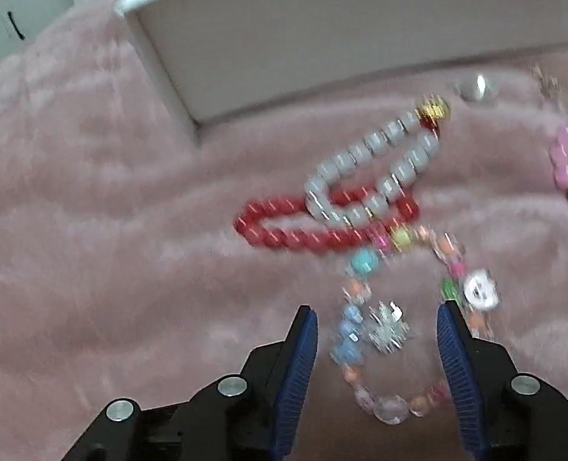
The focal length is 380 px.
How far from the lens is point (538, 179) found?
0.16 metres

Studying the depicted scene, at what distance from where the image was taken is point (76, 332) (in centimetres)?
17.6

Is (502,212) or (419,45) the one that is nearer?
(502,212)

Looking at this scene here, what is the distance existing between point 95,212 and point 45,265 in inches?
1.85

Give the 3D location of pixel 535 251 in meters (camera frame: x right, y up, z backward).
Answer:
(0.111, -0.010, -0.144)

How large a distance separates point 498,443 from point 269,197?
0.499ft

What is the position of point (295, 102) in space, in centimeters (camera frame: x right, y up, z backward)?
(0.5, 7.5, -21.8)

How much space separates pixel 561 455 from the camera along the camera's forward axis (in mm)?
46

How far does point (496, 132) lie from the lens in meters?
0.18

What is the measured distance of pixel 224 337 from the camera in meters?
0.16

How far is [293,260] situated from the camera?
6.74 inches

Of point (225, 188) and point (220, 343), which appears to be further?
point (225, 188)

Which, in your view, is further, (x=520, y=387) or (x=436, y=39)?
(x=436, y=39)

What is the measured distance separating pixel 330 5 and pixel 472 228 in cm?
12.8

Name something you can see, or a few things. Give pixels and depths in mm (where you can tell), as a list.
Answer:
- white open box [363,20]: 174 mm
- multicoloured charm bracelet [401,325]
- pink fluffy cover [58,256]: 202 mm
- grey-white bracelet [370,169]
- red bracelet [320,225]

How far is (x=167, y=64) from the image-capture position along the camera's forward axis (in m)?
0.18

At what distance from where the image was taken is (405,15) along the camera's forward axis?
0.17m

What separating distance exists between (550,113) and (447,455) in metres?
0.19
